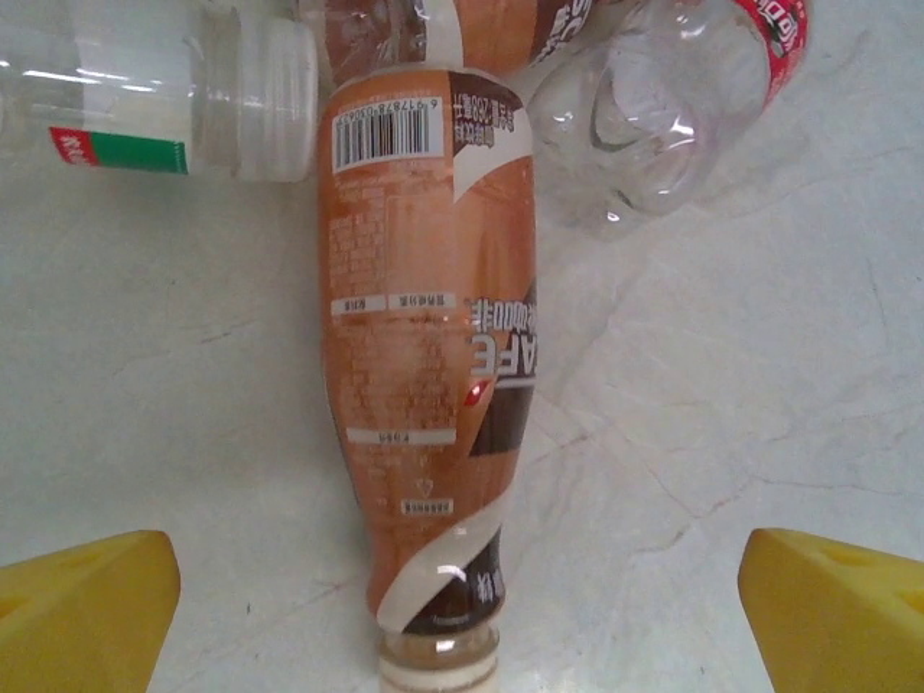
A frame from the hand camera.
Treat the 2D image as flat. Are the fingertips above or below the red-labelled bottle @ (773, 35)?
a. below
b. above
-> a.
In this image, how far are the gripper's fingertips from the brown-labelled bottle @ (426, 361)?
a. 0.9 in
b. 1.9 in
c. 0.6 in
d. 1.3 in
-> b.
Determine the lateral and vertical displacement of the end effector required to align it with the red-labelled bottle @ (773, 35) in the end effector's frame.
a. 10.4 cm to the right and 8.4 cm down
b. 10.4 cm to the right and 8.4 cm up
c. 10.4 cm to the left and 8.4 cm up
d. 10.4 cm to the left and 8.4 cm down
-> b.
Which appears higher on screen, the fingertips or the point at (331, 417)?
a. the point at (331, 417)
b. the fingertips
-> a.
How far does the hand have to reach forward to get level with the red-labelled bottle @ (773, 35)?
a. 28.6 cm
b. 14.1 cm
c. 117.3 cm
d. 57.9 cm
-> b.
